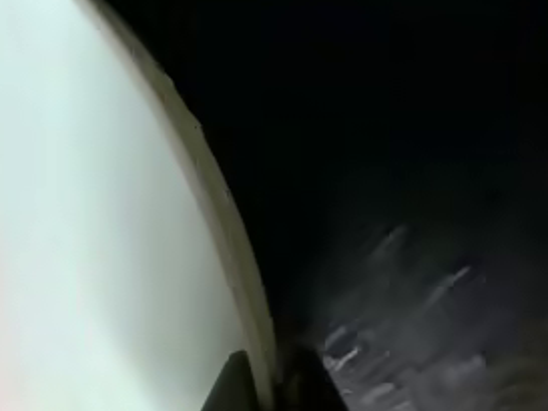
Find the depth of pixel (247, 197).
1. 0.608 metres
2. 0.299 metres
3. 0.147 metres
3
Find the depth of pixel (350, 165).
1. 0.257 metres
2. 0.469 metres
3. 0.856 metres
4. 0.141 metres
4
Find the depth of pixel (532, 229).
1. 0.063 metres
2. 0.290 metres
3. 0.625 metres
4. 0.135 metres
4
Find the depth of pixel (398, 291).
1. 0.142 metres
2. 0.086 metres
1
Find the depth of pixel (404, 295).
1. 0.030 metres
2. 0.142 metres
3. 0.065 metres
2
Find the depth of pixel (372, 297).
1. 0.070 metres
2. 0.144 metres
2
